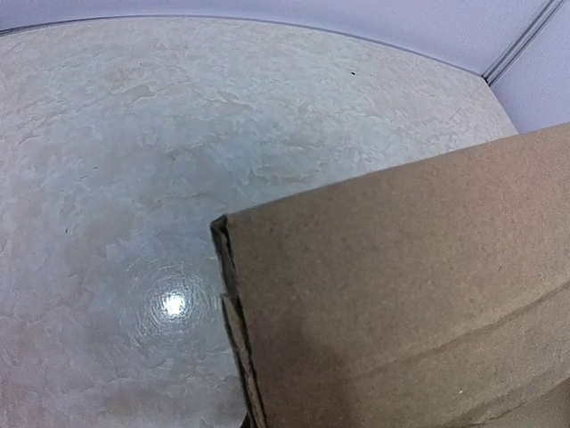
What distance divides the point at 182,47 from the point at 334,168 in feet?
0.918

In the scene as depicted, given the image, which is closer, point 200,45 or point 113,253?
point 113,253

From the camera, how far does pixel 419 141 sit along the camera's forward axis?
1.434ft

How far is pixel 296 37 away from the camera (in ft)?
1.553

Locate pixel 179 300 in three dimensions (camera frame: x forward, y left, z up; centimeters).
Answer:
(25.3, 9.1, -7.4)

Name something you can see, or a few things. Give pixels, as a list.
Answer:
- cardboard [401,295]

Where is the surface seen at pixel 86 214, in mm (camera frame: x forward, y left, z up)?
(259, 190, 0)

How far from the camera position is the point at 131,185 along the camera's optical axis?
28.5cm

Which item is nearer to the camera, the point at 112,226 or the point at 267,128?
the point at 112,226

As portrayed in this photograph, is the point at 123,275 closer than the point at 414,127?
Yes

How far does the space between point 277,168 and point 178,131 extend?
118 millimetres

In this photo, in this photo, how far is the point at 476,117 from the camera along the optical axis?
1.770 ft

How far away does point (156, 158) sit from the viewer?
0.306 meters

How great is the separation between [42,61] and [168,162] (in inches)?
11.33

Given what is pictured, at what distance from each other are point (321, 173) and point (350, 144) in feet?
0.223

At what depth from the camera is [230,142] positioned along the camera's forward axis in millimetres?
340

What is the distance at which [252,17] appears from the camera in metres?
0.499

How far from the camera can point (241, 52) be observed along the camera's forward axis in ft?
1.373
